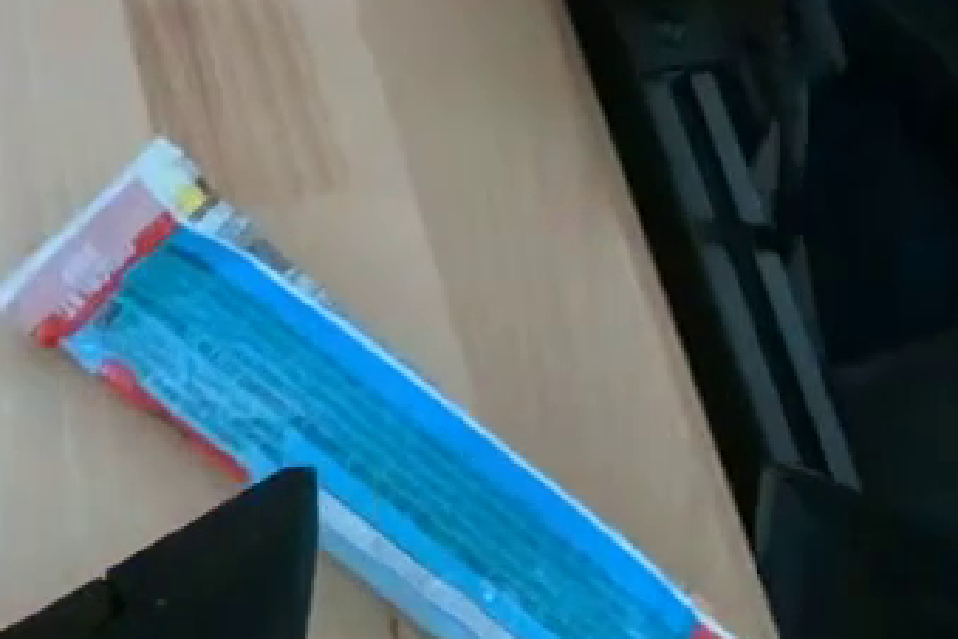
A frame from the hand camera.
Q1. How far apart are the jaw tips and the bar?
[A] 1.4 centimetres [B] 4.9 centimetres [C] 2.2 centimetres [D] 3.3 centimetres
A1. [B] 4.9 centimetres

